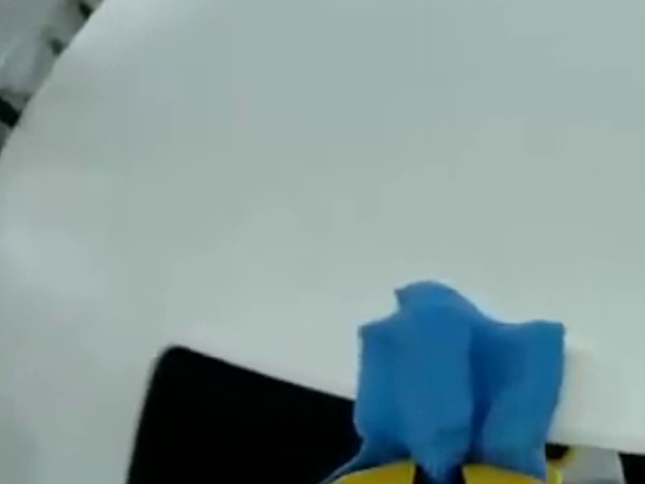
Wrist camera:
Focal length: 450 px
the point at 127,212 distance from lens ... 28 centimetres.
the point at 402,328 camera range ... 12 centimetres.
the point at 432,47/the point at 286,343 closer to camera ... The point at 286,343.
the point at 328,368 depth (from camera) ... 16 centimetres.
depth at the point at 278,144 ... 23 centimetres.
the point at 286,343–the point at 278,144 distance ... 11 centimetres.
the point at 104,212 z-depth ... 30 centimetres.
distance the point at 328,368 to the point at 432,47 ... 17 centimetres.
